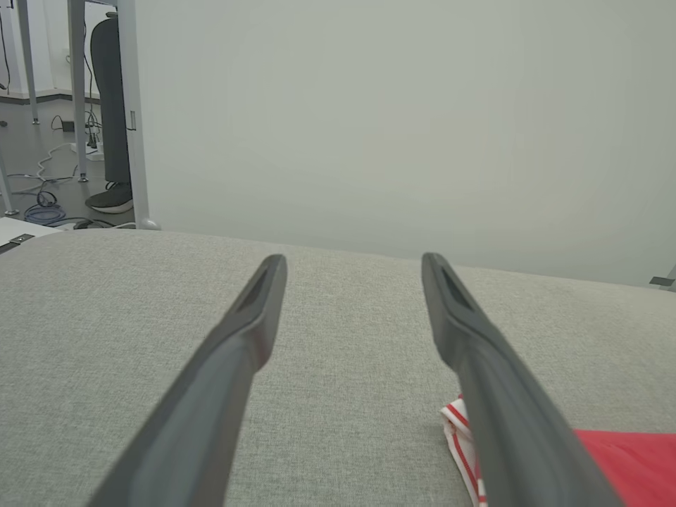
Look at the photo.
how much further is point (10, 229) than point (184, 43) from the cam
Use cm.
=> 19.0 centimetres.
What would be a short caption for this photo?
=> Open gripper above a grey surface with red fabric
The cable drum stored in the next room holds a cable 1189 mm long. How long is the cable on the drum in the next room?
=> The cable on the drum is 1189 mm long.
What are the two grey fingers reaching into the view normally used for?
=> They are used to grip and pick up objects.
Point (318, 336) from the point at (650, 465), distance (cm)?
=> 26.9 centimetres.
Which one is closer to the lens, the point at (650, 465) or point (591, 277), in this image?
=> The point at (650, 465).
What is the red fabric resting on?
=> The grey cloth-covered surface
